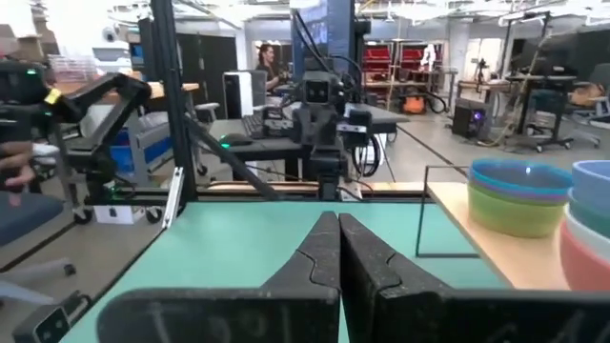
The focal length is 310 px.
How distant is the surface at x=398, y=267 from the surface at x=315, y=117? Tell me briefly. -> Straight line: 468mm.
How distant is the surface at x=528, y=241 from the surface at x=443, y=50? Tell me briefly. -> Straight line: 5362mm.
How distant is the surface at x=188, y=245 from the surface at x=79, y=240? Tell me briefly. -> Straight line: 2293mm.
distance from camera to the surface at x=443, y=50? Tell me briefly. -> 4927mm.
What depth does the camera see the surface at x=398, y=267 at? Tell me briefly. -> About 66mm from the camera.
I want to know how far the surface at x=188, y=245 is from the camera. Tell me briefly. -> The surface at x=188, y=245 sits about 641mm away.
